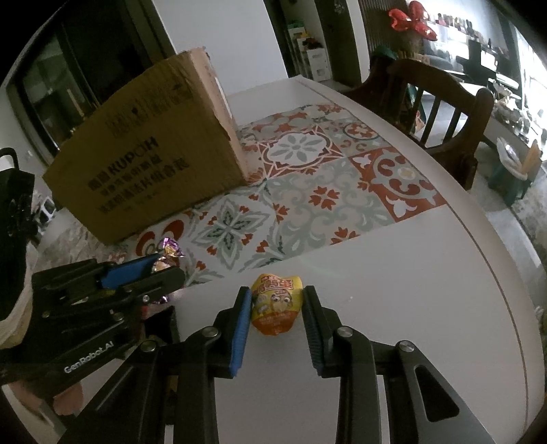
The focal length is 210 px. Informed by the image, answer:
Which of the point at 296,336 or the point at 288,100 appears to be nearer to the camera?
the point at 296,336

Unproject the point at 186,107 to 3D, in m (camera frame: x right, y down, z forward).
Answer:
(-0.075, -0.106, 0.140)

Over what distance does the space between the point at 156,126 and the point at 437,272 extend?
0.823 feet

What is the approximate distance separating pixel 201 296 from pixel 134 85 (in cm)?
18.5

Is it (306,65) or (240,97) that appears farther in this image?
(306,65)

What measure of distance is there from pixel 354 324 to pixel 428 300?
0.177 ft

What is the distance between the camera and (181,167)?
182 millimetres

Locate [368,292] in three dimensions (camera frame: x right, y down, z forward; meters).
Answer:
(0.060, 0.038, 0.125)

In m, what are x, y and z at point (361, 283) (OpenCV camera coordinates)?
(0.056, 0.033, 0.130)

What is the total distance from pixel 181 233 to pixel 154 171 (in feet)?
0.232

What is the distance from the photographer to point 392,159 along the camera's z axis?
0.626 feet

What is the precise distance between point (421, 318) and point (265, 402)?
4.36 inches

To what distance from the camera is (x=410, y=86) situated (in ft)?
1.093

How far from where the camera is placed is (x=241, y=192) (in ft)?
0.713

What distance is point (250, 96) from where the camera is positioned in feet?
1.488

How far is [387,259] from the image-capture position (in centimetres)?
13.4

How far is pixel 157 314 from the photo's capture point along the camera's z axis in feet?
0.469

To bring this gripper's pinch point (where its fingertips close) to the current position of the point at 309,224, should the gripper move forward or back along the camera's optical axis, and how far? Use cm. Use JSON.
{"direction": "forward", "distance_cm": 4.0}

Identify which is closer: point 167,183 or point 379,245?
point 379,245

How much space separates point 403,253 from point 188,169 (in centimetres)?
20.1

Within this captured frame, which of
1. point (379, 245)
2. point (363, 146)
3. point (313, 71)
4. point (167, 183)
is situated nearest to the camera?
point (379, 245)

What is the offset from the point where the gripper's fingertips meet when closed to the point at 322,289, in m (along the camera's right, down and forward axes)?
(0.029, 0.000, 0.006)

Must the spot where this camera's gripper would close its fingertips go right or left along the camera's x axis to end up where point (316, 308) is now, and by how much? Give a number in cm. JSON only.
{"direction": "right", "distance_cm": 1.8}

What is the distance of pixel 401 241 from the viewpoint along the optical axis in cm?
13.8

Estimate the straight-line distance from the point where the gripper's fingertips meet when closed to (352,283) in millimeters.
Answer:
49

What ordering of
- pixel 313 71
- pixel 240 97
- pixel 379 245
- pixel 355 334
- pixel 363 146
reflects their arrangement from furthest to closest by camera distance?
pixel 313 71, pixel 240 97, pixel 363 146, pixel 379 245, pixel 355 334

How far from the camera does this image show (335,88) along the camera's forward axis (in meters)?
2.332
